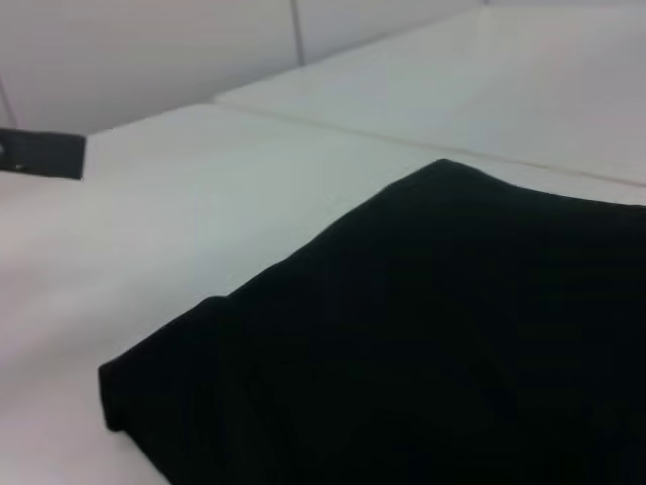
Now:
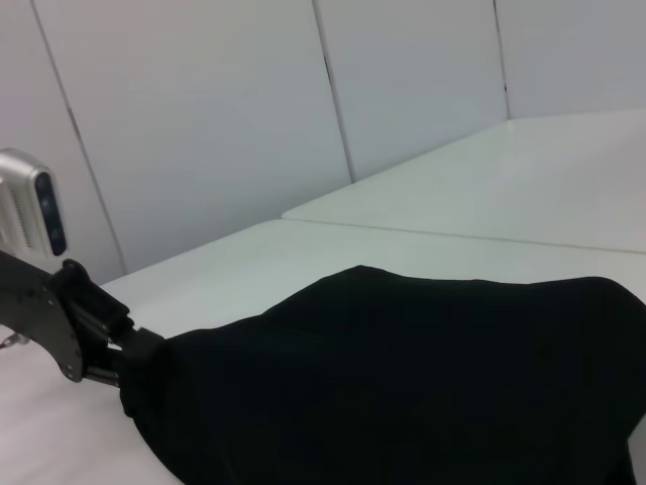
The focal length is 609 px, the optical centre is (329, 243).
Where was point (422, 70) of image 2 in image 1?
out of view
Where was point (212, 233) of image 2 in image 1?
[131, 114]
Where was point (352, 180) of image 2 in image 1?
[301, 62]
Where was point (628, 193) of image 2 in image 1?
[615, 104]
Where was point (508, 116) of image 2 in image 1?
[484, 2]
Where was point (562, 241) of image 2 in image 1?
[536, 160]
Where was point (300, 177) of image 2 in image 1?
[239, 53]
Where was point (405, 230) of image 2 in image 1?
[353, 130]
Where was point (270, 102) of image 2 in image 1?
out of view
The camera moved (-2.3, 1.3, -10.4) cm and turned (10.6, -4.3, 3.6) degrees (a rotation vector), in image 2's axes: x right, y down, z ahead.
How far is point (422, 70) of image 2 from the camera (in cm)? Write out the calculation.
Same point in image 1: out of view, so can't triangulate
Depth by eye ~ 111.7 cm
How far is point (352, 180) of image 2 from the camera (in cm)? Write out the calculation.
Same point in image 1: (301, 62)
Lens distortion: small
Corrected for the turn = (301, 62) rotated by (-10.6, 4.3, -3.6) degrees = (340, 180)
Parallax in x = 340 - 352 = -12 px
Pixels from centre = 340 - 329 = 11 px
Depth = (focal length * move right - pixels from centre * move ahead) / parallax = (609 * (-2.3) - 11 * (-10.4)) / (-12) = (-1400.7 - (-114.4)) / (-12) = -1286.3 / (-12) = 107.2 cm
